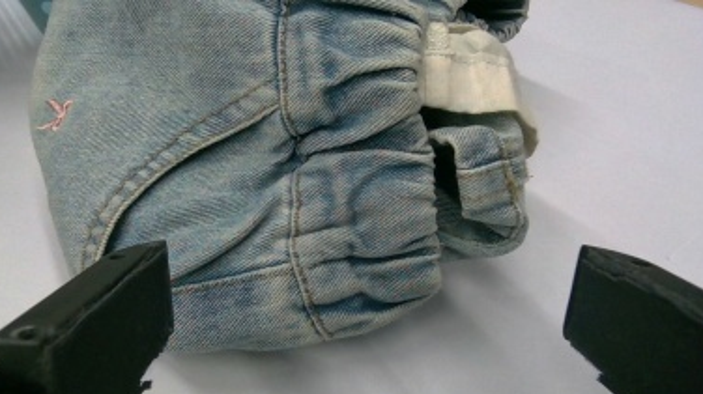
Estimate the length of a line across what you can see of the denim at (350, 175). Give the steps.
Real span ≈ 17.2 cm
Opposite edges: (45, 175), (526, 175)
Apparent span = 526 - 45 = 481 px
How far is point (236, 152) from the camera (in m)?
0.131
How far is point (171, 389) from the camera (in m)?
0.148
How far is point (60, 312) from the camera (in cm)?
6.0
